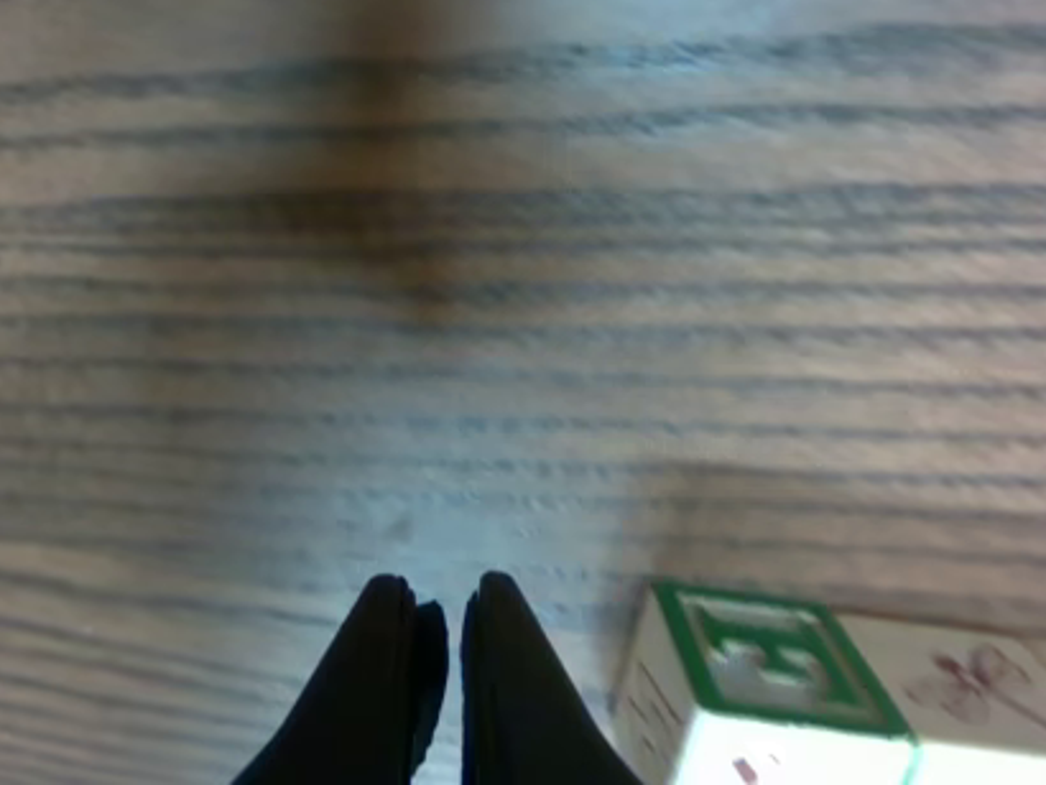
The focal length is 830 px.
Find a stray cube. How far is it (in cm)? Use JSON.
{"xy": [756, 707], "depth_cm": 11.1}
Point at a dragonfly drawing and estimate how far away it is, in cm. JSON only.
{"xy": [983, 681], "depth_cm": 12.3}
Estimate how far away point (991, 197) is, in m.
0.115
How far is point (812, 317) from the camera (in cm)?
12.2
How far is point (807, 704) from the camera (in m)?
0.113
